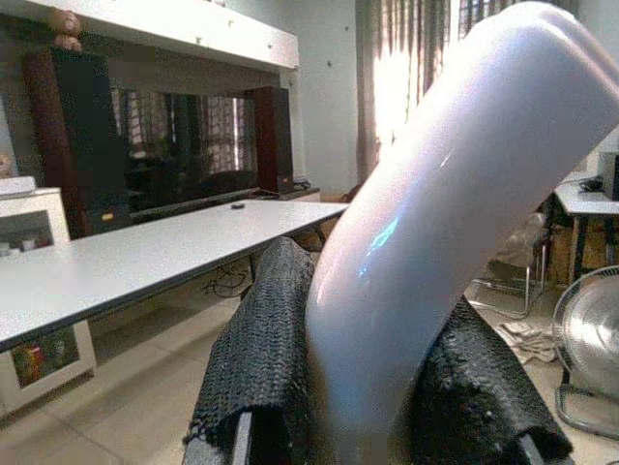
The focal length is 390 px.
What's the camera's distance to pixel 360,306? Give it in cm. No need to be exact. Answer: 6 cm
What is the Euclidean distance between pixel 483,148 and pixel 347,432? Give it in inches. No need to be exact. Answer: 2 in
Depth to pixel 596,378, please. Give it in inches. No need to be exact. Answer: 43 in
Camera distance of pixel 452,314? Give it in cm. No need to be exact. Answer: 7 cm
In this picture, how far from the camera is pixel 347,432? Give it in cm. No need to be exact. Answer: 6 cm
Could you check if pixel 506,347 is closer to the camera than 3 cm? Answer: No
